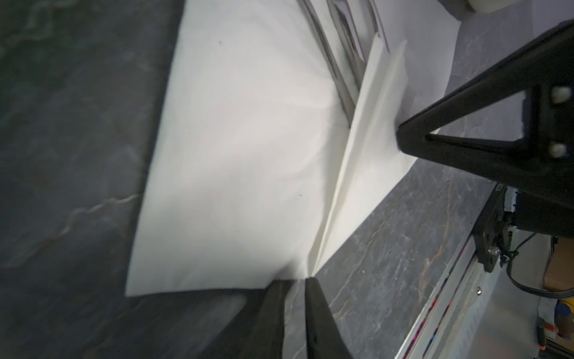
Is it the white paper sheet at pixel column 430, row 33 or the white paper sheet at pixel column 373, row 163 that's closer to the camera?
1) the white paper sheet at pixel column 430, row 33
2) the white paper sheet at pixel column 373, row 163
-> 2
